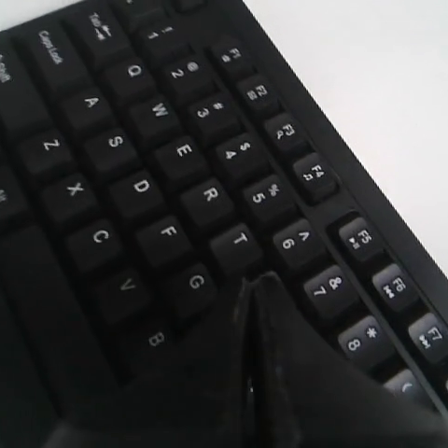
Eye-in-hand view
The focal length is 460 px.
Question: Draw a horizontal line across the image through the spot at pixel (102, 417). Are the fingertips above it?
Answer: Yes.

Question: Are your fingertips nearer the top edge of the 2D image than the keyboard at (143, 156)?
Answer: No.

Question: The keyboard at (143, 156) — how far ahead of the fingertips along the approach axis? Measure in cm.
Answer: Close to 5.5 centimetres.

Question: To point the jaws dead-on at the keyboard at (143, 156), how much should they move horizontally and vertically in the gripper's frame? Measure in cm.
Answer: It's 3.6 centimetres left and 3.4 centimetres up.

